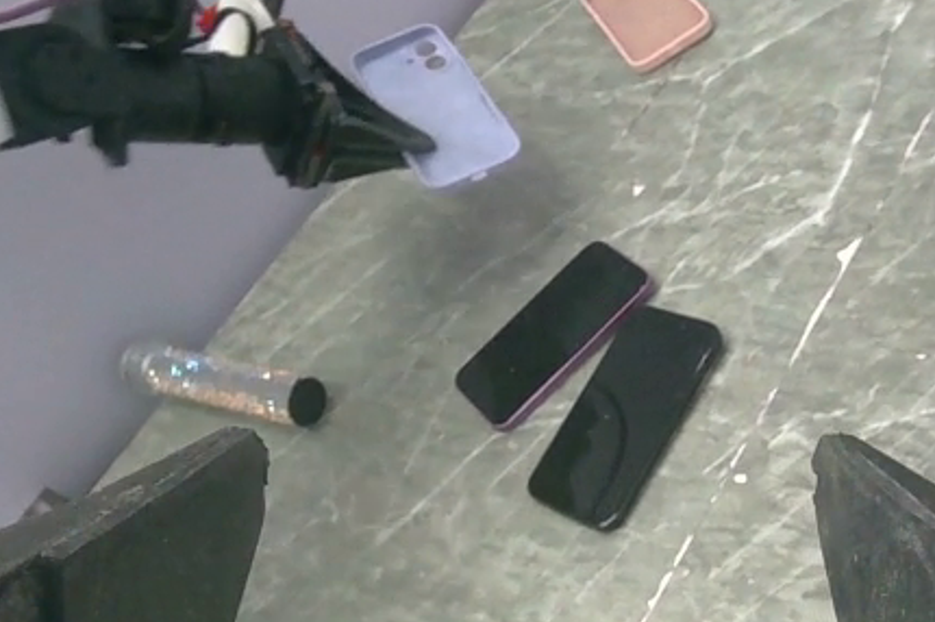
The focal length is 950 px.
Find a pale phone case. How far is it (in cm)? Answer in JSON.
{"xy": [651, 16], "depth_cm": 81.6}
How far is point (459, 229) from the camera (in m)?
0.77
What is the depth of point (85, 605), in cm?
9.6
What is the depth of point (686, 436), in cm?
56.4
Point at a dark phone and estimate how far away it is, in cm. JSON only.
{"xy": [555, 331], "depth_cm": 64.6}
